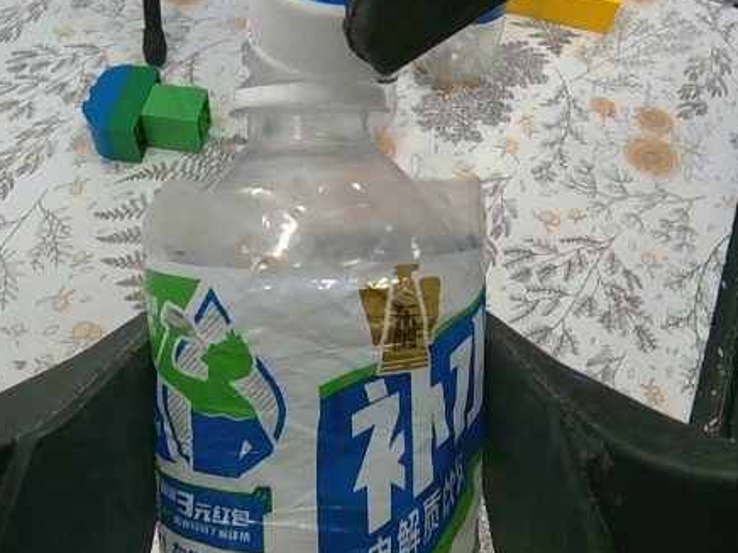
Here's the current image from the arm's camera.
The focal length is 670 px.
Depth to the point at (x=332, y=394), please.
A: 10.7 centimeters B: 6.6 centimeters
A
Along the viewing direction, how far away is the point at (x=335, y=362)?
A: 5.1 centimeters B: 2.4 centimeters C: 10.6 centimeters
C
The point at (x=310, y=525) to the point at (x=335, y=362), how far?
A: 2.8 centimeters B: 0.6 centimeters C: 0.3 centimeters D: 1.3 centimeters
A
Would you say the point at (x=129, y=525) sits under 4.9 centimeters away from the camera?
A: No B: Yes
A
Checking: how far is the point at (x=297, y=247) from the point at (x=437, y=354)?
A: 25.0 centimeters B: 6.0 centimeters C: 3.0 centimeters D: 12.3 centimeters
C
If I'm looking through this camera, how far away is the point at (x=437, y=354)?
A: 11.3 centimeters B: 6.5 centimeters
A
